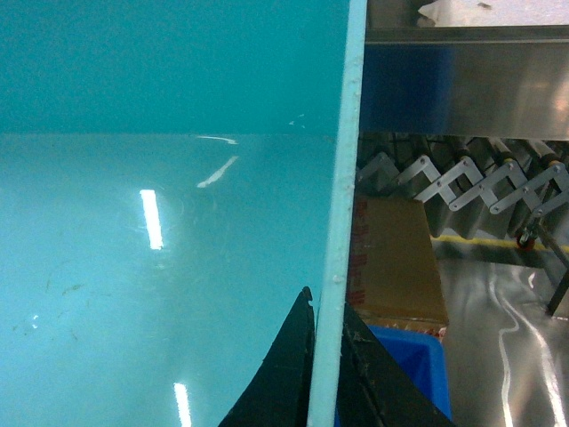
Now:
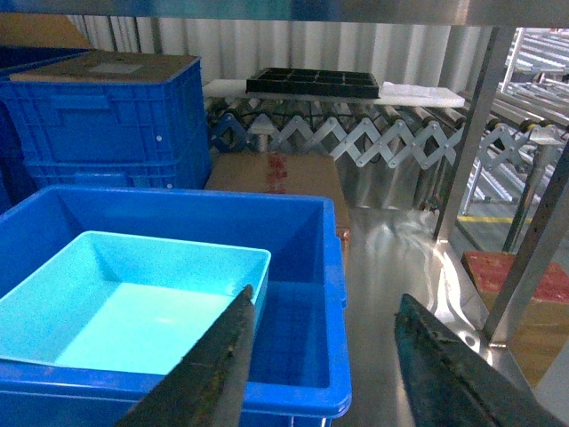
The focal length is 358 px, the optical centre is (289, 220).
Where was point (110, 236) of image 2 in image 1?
hidden
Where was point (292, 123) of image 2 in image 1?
[376, 160]
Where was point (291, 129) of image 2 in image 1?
[373, 167]
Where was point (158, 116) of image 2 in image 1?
hidden
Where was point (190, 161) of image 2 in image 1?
hidden
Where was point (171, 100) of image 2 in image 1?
hidden
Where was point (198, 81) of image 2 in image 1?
hidden
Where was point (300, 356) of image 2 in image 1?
out of view
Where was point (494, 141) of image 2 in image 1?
out of view
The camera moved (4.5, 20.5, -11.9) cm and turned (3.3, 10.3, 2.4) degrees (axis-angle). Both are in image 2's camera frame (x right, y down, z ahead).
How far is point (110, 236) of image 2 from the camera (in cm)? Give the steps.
Same point in image 1: hidden, so can't triangulate
Depth ≈ 58.2 cm
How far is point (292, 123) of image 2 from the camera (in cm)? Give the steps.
Same point in image 1: (376, 160)
Lens distortion: small
With the camera's turn undone = (376, 160) rotated by (-3.3, -10.3, -2.4) degrees = (308, 180)
Parallax in y = 180 − 123 = 57 px
Pixels from centre = 180 − 220 = -40 px
Depth = (focal length × move down − pixels from centre × move ahead) ÷ parallax = (358 × 20.5 − (-40) × (-11.9)) ÷ 57 = (7339 − 476) ÷ 57 = 6863 ÷ 57 = 120.4 cm
